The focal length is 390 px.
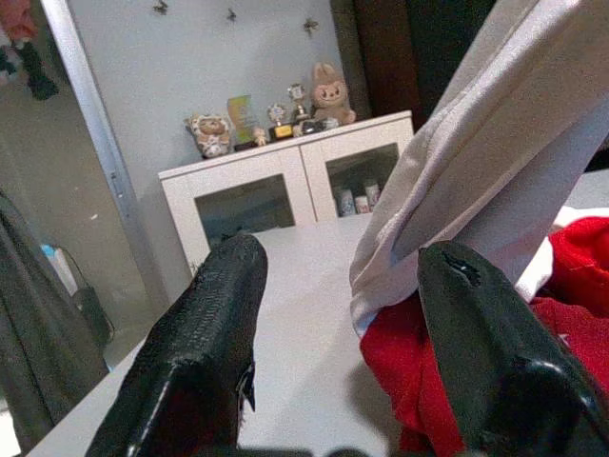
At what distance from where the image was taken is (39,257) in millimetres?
1069

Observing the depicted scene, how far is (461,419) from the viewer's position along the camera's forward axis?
0.072m

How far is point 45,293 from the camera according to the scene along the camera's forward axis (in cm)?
106.5

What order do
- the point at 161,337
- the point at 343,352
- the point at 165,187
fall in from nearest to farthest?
the point at 161,337 < the point at 343,352 < the point at 165,187

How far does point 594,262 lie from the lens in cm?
26.7

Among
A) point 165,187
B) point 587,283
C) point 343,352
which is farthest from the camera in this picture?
point 165,187

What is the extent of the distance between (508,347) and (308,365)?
30.5 cm

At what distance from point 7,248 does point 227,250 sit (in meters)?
1.230

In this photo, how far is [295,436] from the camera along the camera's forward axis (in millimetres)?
267

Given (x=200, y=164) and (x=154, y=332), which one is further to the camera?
(x=200, y=164)

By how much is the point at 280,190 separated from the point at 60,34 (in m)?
0.852

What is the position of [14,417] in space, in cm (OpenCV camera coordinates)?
(-80.9, 51.9, 106.0)

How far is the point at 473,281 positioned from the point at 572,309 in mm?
210

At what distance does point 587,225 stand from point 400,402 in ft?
0.672

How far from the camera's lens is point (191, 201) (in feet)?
3.185

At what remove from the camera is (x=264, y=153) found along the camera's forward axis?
40.05 inches

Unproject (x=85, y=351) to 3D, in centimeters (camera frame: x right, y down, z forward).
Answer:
(-64.4, 35.4, 110.7)

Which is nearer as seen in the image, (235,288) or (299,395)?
(235,288)

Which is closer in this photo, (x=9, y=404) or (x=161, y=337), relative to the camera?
(x=161, y=337)

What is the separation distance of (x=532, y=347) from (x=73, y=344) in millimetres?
1284

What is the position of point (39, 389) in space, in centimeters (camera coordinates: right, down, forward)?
(-75.7, 45.3, 108.0)

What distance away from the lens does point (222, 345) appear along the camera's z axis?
6.2 cm

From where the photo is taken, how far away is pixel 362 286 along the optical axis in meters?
0.234
